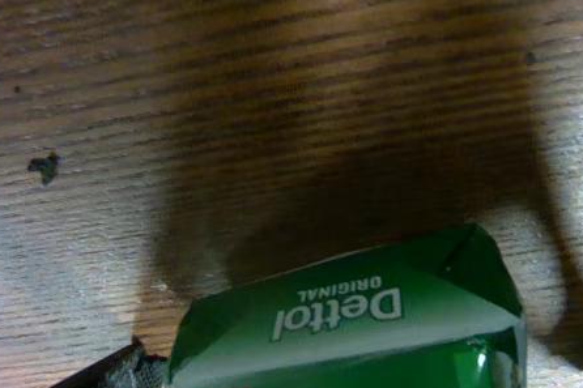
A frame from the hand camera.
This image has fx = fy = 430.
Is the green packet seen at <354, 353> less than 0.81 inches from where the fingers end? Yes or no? No.
